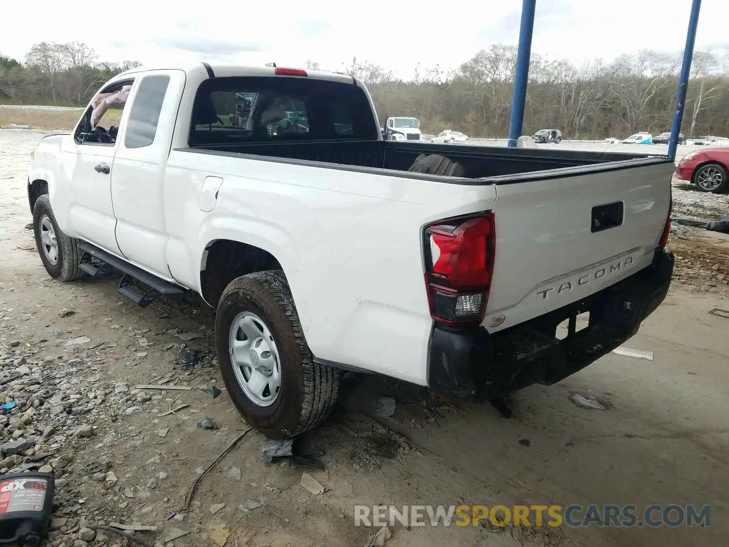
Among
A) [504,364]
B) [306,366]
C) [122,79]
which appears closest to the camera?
[504,364]

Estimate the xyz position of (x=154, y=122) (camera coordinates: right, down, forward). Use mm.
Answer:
(-1385, -995, 3541)

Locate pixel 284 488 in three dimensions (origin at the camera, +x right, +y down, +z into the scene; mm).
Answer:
(-384, 1040, 2598)

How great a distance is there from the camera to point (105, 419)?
3141mm

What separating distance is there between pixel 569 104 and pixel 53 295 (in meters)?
63.0

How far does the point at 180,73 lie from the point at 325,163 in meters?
1.68

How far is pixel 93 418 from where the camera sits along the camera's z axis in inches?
124

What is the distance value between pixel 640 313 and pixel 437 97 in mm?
59892

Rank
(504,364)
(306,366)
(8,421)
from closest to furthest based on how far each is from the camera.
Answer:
1. (504,364)
2. (306,366)
3. (8,421)

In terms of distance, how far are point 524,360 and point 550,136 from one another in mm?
41622

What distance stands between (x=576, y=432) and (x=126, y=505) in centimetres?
240

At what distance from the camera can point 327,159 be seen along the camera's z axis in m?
4.30

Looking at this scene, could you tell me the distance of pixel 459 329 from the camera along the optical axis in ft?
6.40

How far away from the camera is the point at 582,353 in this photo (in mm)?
2543

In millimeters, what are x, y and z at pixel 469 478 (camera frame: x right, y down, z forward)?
(527, 1025, 2686)

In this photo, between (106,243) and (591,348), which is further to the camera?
(106,243)

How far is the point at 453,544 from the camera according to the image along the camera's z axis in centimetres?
227

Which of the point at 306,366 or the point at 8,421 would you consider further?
the point at 8,421

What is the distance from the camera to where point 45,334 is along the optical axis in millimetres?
4258

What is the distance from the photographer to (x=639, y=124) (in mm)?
56938

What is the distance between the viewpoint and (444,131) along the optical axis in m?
44.7

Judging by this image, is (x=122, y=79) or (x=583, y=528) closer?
(x=583, y=528)

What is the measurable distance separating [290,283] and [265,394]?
2.59 ft
